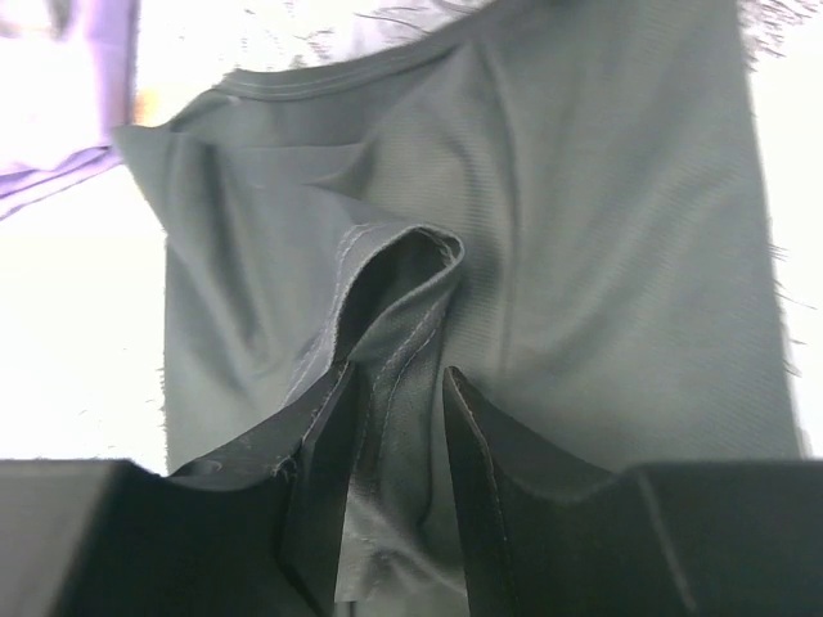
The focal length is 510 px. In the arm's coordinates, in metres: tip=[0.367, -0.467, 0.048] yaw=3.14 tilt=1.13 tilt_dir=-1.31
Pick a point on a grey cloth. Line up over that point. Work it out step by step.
Grey cloth: at (516, 198)
Where the gripper would land: (421, 377)
Offset right in the image ≈ 0.031 m
Offset up in the image ≈ 0.059 m
Image right, in the arm's axes = (cos(yaw), sin(yaw)) = (cos(3.14), sin(3.14)) = (-1.000, 0.002)
Image up, in the arm's axes = (-sin(yaw), cos(yaw)) = (-0.002, -1.000)
Move = offset right · image right + offset up · image up = 0.031 · (-1.000, 0.002) + 0.059 · (-0.002, -1.000) = (-0.031, -0.059) m
Target = tip + move = (0.367, -0.467) + (-0.031, -0.059) = (0.336, -0.526) m
Length of the move = √((-0.031)² + (-0.059)²) = 0.067 m
Lined up before moving (within 0.02 m)? 0.067 ≥ 0.02, so no
